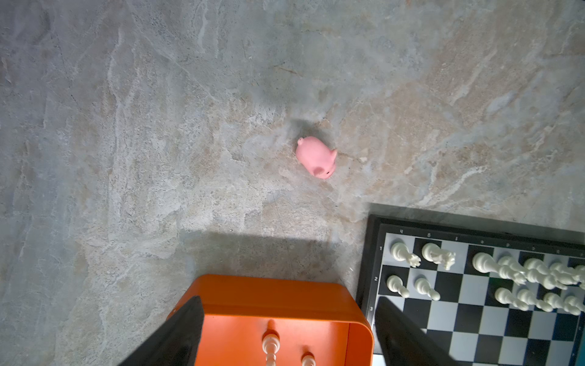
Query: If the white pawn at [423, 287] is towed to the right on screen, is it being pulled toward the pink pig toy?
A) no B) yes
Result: A
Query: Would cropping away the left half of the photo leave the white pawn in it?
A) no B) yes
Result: B
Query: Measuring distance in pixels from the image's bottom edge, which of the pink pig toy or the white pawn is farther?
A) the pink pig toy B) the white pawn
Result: A
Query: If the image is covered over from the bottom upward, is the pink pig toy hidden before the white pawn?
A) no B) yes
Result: A
